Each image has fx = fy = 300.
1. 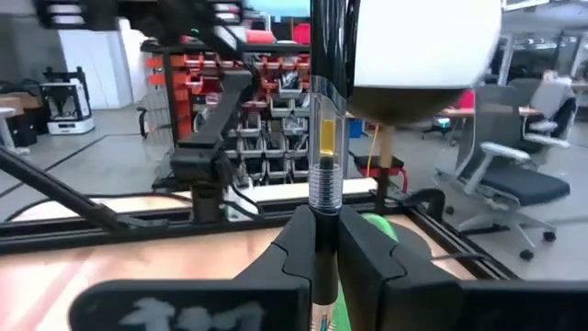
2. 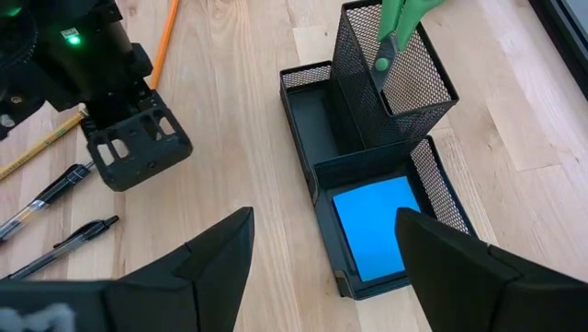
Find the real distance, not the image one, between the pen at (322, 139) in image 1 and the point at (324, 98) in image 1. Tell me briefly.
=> My estimate is 12 mm.
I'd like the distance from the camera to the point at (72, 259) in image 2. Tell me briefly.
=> It's roughly 251 mm from the lens.
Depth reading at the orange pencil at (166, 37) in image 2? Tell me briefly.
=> 328 mm from the camera.
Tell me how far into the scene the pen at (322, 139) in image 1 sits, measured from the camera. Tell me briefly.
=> 90 mm, roughly.
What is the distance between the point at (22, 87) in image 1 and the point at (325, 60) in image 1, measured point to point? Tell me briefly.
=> Around 5652 mm.
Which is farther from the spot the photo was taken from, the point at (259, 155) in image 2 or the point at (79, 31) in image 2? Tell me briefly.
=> My answer is the point at (259, 155) in image 2.
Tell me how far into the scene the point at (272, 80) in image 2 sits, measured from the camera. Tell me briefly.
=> Roughly 319 mm from the viewpoint.
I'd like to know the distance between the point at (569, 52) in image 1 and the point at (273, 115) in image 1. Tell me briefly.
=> It comes to 4906 mm.
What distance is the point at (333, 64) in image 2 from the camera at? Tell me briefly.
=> Roughly 280 mm from the viewpoint.
